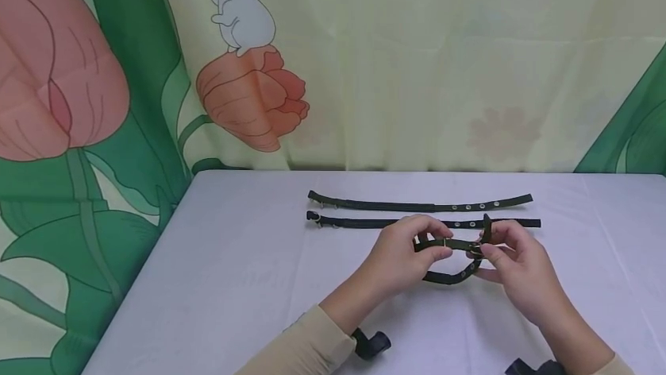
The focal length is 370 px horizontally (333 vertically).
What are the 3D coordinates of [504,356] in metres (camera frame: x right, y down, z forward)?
(0.242, 0.262, 0.514)

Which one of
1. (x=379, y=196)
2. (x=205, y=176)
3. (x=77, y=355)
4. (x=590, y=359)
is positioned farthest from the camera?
(x=205, y=176)

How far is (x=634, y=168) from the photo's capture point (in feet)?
2.303

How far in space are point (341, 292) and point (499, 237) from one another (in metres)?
0.229

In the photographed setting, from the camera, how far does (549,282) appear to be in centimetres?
41.5

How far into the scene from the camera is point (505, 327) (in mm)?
537

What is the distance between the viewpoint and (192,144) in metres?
0.806

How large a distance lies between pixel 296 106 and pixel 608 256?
0.638 m

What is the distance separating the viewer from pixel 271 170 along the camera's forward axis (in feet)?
2.708

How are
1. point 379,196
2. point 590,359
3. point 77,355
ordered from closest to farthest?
1. point 590,359
2. point 77,355
3. point 379,196

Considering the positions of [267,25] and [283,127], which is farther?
[283,127]

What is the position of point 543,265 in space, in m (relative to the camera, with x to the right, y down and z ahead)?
(0.254, 0.106, 0.426)

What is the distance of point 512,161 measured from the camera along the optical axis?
28.82 inches

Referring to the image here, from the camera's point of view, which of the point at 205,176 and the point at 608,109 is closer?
the point at 608,109

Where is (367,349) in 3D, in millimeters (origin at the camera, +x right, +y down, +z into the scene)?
(46, 226, 491)

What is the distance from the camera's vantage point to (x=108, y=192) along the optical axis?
0.623 meters

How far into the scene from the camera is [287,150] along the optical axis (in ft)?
2.697

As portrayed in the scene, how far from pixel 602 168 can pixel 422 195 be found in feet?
1.338

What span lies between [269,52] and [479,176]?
1.607 ft

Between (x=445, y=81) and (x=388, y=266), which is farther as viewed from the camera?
(x=445, y=81)

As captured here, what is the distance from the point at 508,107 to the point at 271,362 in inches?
22.23

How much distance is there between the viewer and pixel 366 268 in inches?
18.79

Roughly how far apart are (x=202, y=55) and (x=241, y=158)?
0.273 meters
